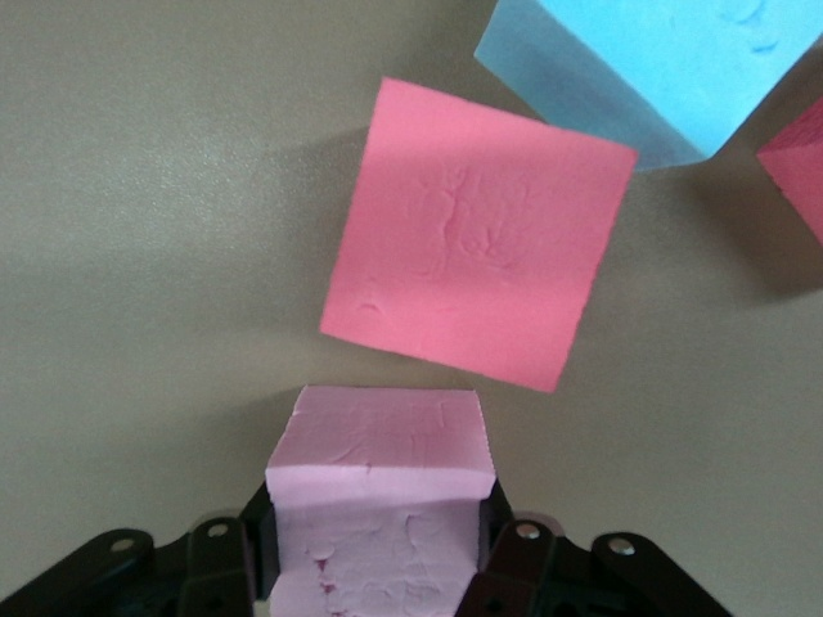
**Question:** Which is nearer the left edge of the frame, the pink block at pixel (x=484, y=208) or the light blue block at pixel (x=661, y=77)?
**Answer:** the pink block

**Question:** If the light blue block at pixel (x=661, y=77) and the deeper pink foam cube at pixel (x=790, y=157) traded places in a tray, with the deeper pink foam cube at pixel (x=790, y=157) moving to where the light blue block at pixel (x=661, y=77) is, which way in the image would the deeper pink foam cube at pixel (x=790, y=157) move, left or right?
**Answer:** left

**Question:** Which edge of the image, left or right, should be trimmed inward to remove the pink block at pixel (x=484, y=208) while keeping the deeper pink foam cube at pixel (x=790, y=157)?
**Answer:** left

